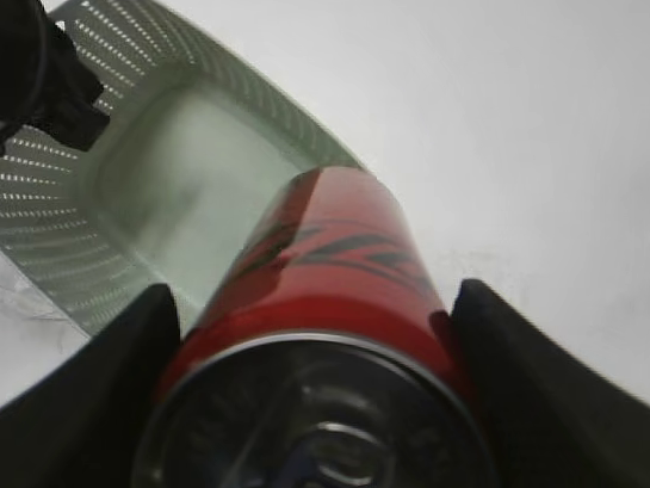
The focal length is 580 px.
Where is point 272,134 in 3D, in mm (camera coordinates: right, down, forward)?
(-41, -85, 450)

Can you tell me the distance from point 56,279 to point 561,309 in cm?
34.0

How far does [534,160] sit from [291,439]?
40.5 cm

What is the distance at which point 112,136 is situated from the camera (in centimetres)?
43.8

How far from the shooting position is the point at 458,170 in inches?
17.48

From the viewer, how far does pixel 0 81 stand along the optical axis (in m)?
0.257

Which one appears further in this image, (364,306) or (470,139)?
(470,139)

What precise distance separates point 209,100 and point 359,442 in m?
0.409

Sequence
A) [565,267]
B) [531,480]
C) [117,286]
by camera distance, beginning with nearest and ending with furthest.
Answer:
[531,480]
[117,286]
[565,267]

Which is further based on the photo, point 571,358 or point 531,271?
point 531,271

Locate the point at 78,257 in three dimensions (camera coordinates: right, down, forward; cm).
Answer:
(-16.6, 0.9, 39.5)

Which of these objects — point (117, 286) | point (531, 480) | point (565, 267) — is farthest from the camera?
point (565, 267)

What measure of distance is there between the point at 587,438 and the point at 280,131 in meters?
0.397

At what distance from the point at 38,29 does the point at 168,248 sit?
0.208m

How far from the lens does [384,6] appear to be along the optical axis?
46.4 centimetres

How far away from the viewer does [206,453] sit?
8.7 cm

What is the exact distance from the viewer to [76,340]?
43.8 cm

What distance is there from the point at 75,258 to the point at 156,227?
0.226ft

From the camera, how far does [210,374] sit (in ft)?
0.277

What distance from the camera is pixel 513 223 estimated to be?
0.437m

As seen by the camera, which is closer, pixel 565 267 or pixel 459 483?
pixel 459 483

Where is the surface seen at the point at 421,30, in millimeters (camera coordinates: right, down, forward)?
(77, -171, 461)

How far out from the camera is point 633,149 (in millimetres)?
441
